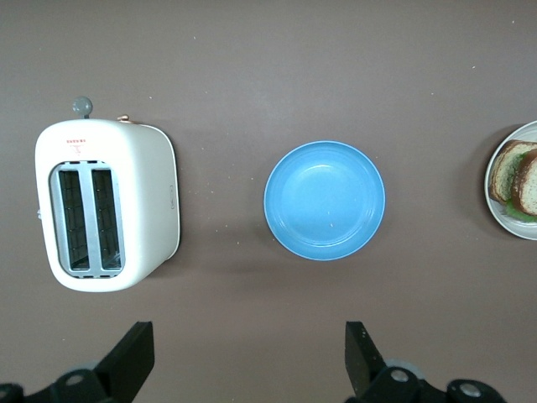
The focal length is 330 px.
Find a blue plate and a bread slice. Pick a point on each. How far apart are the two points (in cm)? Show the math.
Blue plate: at (325, 199), depth ~ 55.0 cm
Bread slice: at (508, 159), depth ~ 51.5 cm
Difference across the image ~ 29.4 cm
Depth difference = 55.0 - 51.5 = 3.5 cm
Total distance = sqrt(difference across the image**2 + depth difference**2) = sqrt(29.4**2 + 3.5**2) = 29.6 cm
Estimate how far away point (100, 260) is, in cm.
41.7
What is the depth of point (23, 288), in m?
0.596
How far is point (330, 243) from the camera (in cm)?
55.9
